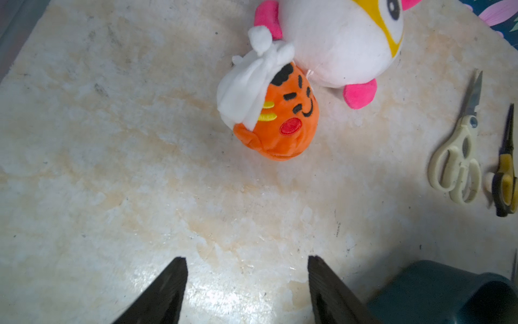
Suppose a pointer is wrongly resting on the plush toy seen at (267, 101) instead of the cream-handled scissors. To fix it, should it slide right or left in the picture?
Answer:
Right.
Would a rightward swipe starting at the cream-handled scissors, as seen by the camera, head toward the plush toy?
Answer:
No.
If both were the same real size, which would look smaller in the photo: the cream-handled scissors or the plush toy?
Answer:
The cream-handled scissors.
